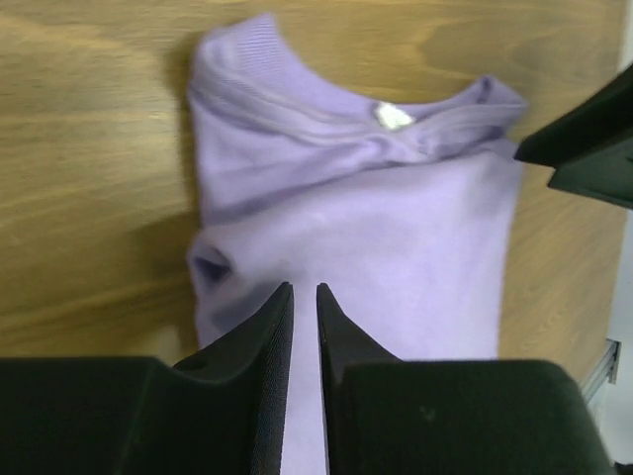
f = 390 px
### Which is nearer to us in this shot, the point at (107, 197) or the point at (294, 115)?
point at (107, 197)

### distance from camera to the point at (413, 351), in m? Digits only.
0.235

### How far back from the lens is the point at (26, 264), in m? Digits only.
0.114

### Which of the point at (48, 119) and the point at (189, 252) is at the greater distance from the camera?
point at (189, 252)

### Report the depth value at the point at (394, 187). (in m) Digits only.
0.193

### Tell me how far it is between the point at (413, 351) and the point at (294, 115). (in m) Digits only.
0.158

